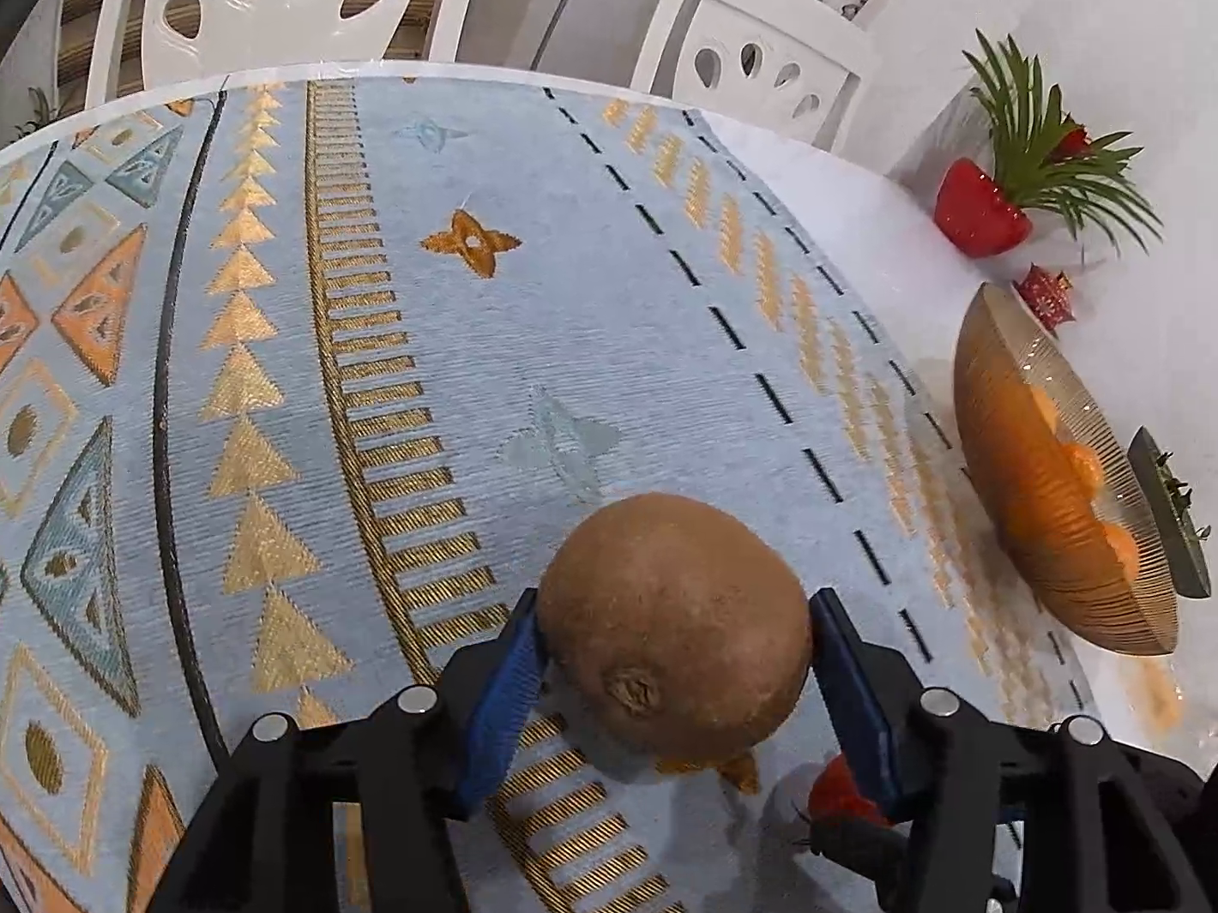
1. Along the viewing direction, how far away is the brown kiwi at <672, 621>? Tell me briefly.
9 centimetres or so.
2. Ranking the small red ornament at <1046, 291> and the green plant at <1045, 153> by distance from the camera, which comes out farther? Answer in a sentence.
The small red ornament, it's more distant.
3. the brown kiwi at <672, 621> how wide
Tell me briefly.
5 centimetres wide.
